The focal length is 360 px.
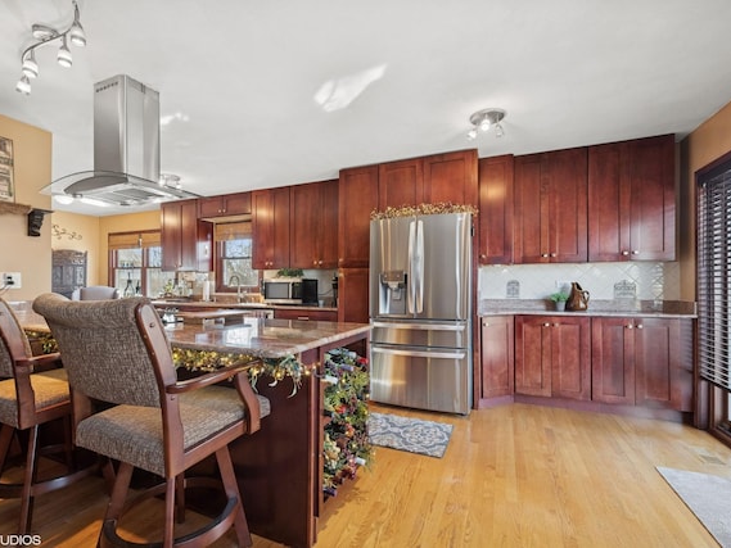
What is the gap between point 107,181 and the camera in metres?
1.90

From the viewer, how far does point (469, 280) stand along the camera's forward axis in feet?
10.5

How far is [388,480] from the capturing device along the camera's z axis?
2.06m

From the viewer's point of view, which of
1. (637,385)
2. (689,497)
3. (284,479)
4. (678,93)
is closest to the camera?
(284,479)

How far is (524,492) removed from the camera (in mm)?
1981

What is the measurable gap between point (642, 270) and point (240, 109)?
3.79 meters

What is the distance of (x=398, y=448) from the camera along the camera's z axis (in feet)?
8.12

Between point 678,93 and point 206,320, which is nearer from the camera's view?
point 206,320

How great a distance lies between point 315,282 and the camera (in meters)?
4.54

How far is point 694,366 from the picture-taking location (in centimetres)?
297

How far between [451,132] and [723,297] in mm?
2364

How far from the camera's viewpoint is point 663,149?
10.4 feet

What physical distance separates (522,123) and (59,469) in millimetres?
3942

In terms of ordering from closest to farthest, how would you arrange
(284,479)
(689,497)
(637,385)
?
1. (284,479)
2. (689,497)
3. (637,385)

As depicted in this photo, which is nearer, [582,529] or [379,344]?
[582,529]

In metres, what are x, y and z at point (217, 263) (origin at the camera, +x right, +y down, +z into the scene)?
(-2.32, -0.16, 5.49)

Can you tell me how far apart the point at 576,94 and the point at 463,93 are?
2.43 feet

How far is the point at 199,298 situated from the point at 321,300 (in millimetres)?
2128

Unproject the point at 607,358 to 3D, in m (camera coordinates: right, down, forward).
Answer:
(2.06, 0.73, 3.16)

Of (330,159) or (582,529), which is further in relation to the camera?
(330,159)

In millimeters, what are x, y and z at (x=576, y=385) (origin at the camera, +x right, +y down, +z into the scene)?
(1845, 984, 3239)

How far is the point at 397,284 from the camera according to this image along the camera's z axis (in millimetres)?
3355

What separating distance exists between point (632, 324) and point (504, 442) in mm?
1550
